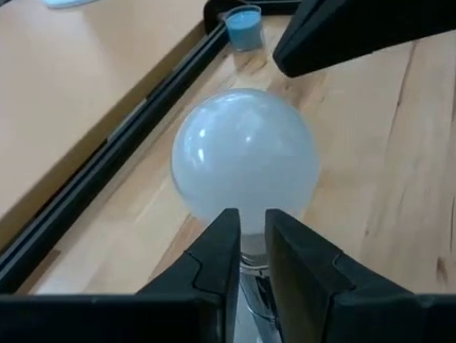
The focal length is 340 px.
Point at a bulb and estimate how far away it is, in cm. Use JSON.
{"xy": [245, 159], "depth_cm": 11.8}
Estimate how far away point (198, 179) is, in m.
0.122
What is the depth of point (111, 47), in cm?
57.5
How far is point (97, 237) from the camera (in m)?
0.300
